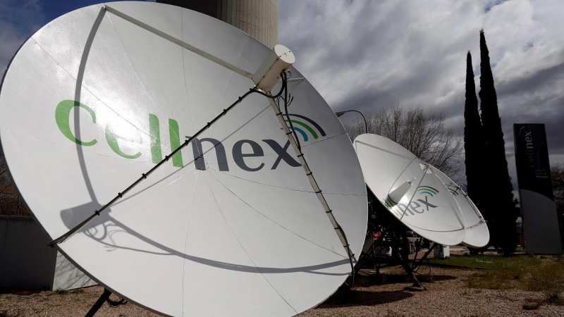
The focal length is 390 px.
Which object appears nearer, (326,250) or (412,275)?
(326,250)

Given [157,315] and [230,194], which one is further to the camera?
[157,315]

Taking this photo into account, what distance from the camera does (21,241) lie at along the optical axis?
11.0 metres

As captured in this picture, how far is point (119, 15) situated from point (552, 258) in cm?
2350

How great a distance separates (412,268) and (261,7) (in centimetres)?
1195

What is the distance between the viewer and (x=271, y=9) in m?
17.1

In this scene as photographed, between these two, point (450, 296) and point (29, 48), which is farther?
point (450, 296)

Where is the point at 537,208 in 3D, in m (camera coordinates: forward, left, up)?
(24.06, -15.90, -3.14)

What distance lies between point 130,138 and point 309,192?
8.13 ft

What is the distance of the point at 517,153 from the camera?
25.7 m

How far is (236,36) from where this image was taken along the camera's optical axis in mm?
5703

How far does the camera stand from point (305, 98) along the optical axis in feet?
20.1

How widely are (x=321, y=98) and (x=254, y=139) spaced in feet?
4.32

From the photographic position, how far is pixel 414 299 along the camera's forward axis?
9.93 meters

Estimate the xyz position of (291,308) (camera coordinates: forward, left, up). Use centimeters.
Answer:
(389, -10, -151)

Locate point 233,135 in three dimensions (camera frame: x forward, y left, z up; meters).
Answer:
(5.59, 0.70, 0.33)

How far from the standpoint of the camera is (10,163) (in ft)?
9.86

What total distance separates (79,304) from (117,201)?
6511 mm

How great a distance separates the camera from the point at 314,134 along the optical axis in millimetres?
6035

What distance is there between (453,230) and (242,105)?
319 inches

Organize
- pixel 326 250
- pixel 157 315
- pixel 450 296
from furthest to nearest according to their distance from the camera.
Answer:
pixel 450 296 > pixel 157 315 > pixel 326 250

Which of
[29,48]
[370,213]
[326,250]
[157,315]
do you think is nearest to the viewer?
[29,48]

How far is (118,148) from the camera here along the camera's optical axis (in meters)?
4.29
